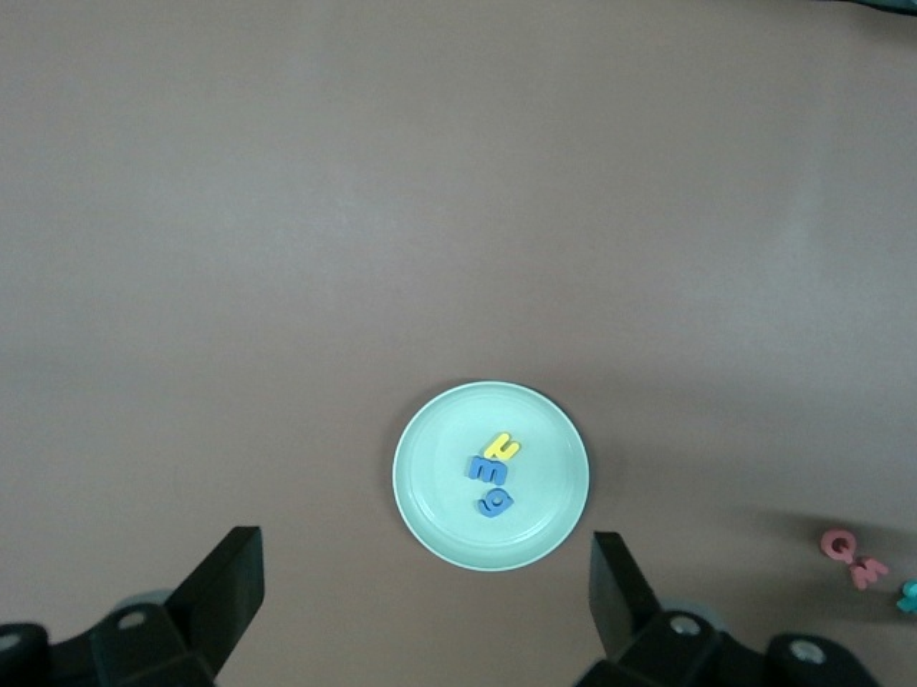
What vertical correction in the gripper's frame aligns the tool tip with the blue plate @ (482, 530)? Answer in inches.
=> Move the gripper 6.6 in down.
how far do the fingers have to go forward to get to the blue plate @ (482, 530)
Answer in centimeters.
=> Estimated 41.3 cm.
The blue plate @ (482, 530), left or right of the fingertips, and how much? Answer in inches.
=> Roughly 1.2 in right.
